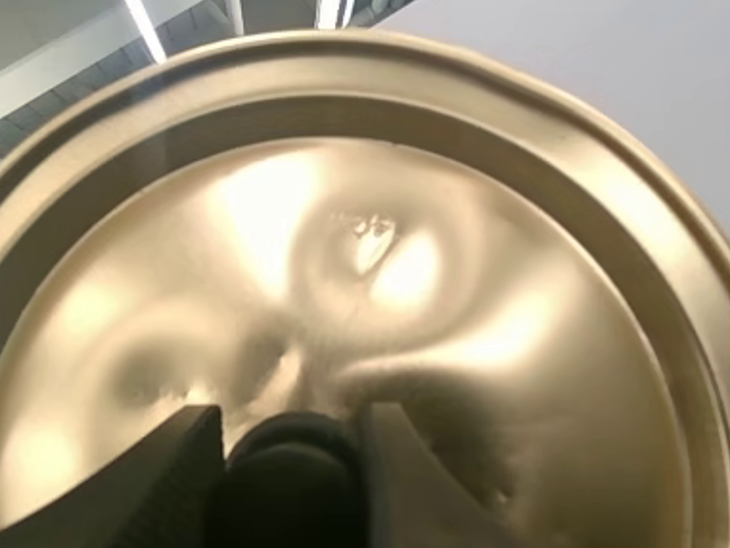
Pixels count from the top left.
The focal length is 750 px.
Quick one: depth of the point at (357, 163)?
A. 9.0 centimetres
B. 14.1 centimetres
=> B
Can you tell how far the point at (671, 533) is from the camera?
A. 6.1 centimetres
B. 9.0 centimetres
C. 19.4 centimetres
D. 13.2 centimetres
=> D
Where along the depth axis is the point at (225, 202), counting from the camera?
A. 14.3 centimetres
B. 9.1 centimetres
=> A
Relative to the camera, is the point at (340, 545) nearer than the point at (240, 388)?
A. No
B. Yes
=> B
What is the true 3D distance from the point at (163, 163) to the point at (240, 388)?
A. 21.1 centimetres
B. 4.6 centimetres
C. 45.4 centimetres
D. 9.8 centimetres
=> B
